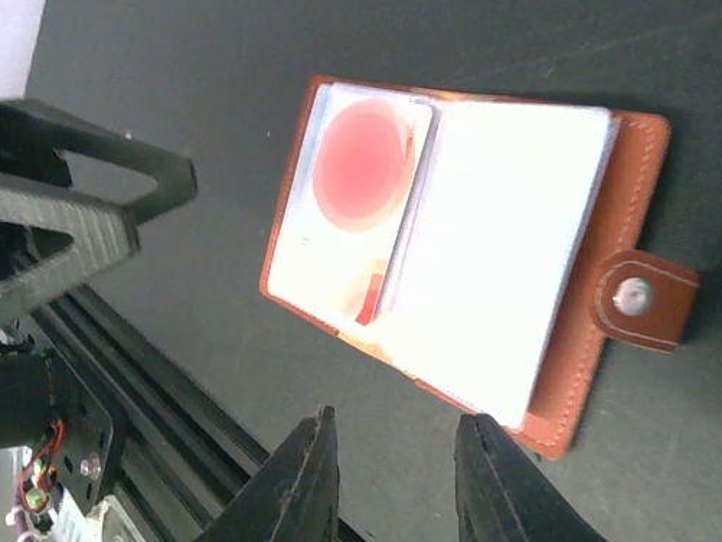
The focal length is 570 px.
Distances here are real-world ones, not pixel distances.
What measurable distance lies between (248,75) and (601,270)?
22.7 cm

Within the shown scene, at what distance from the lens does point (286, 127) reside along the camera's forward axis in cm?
27.1

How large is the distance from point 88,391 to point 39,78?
326 mm

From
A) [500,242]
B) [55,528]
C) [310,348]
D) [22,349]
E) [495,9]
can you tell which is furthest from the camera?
[22,349]

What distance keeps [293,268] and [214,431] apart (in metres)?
0.106

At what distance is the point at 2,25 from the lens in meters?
0.579

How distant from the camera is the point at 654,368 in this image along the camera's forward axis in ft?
0.504

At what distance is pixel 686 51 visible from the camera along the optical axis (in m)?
0.152

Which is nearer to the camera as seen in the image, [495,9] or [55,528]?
[495,9]

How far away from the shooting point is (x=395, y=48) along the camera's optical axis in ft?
0.744

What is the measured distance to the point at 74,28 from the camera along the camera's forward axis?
475 millimetres

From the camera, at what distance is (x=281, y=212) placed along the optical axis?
264 mm

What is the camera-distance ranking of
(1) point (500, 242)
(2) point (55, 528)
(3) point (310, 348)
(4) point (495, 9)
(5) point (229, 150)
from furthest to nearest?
(2) point (55, 528), (5) point (229, 150), (3) point (310, 348), (4) point (495, 9), (1) point (500, 242)

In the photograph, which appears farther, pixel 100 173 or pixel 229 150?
pixel 100 173

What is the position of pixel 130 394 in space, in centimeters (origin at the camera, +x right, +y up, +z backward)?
(-13.9, -7.4, -34.7)

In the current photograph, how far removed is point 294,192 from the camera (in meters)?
0.249

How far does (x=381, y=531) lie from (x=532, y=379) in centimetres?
9.5

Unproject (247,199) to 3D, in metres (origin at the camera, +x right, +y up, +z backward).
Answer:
(-0.058, 0.036, -0.287)

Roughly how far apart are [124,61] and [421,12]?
26.9 cm

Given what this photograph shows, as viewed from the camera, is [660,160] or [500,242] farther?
[500,242]

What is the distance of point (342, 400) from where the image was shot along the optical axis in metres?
0.233

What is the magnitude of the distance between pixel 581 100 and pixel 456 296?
0.241ft

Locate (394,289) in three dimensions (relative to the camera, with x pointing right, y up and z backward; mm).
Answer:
(12, -6, -205)
